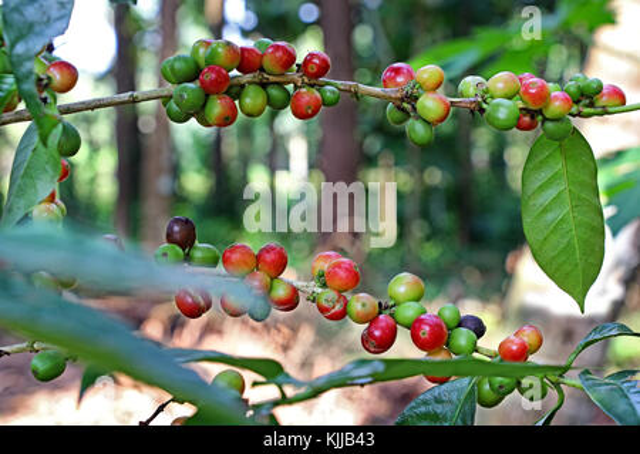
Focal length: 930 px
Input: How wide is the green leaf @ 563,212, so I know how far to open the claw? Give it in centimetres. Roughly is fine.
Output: 3
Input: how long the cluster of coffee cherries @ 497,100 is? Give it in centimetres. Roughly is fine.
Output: 10
